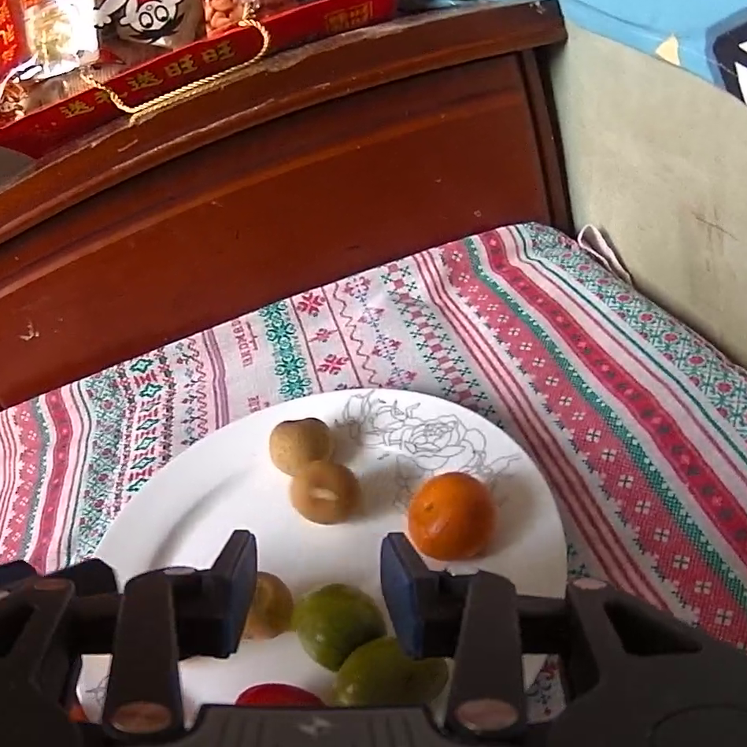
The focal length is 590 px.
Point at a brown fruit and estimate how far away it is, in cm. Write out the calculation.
Pixel: (323, 490)
Opposite edges: (290, 491), (359, 491)
Apparent size = 359 − 290 = 69 px
True size ≈ 2.9 cm
Distance from the camera = focal length × true size ÷ apparent size = 590 × 2.9 ÷ 69 = 24.8 cm
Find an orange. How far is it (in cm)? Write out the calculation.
Pixel: (449, 508)
Opposite edges: (452, 472), (452, 560)
Apparent size = 560 − 472 = 88 px
True size ≈ 3.1 cm
Distance from the camera = focal length × true size ÷ apparent size = 590 × 3.1 ÷ 88 = 20.8 cm
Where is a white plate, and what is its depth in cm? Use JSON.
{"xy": [393, 437], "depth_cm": 26.6}
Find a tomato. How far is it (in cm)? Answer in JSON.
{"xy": [288, 693], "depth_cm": 17.4}
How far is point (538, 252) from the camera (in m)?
0.362
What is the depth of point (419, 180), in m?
0.347
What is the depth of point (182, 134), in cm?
30.0
